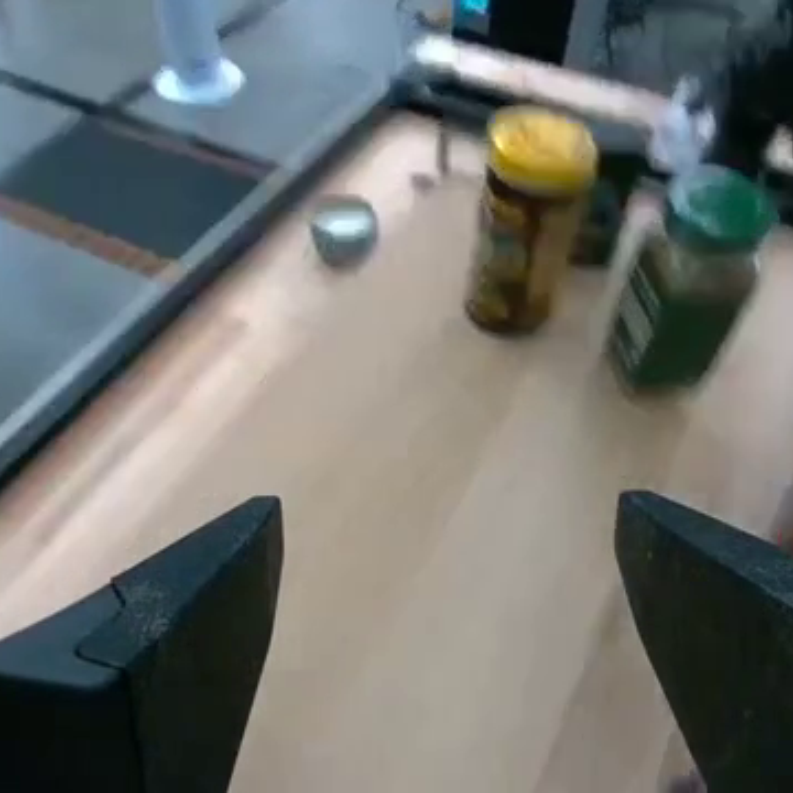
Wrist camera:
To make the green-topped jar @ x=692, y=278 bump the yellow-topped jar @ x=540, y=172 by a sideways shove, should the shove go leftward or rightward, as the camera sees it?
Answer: leftward
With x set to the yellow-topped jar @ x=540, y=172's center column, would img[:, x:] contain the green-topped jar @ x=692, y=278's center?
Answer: yes
